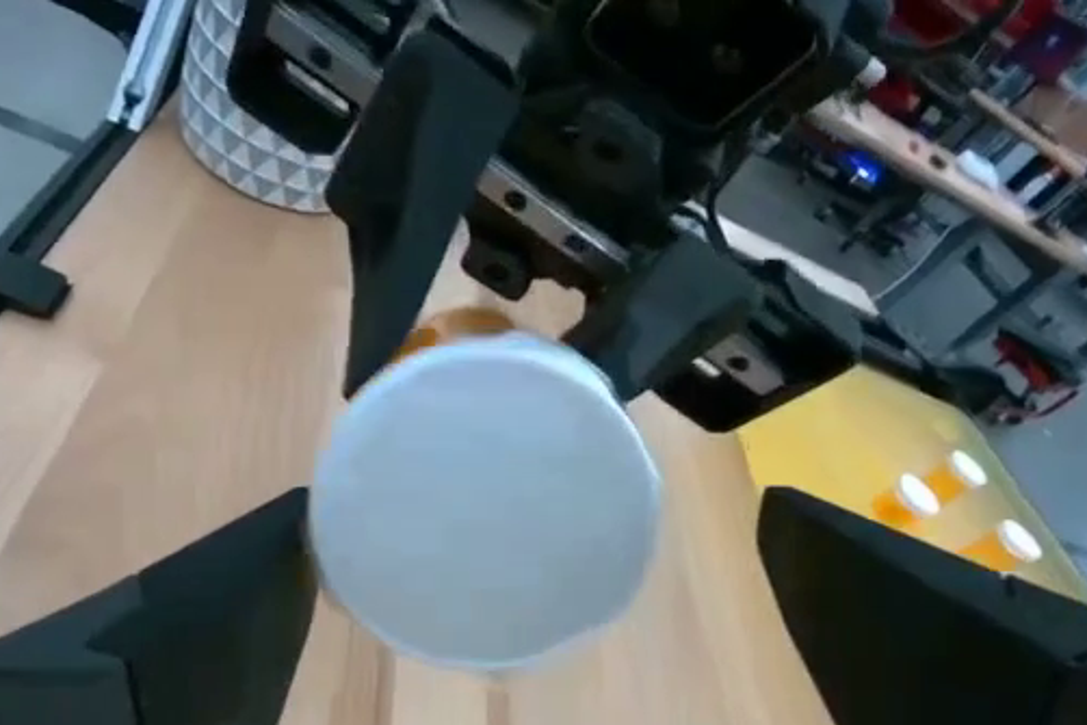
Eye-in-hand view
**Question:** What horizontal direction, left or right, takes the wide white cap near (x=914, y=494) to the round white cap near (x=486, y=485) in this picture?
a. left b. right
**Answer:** a.

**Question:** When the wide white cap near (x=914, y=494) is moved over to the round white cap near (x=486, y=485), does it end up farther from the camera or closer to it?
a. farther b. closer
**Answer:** b.

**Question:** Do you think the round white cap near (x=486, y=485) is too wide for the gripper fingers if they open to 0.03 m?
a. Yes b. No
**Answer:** a.

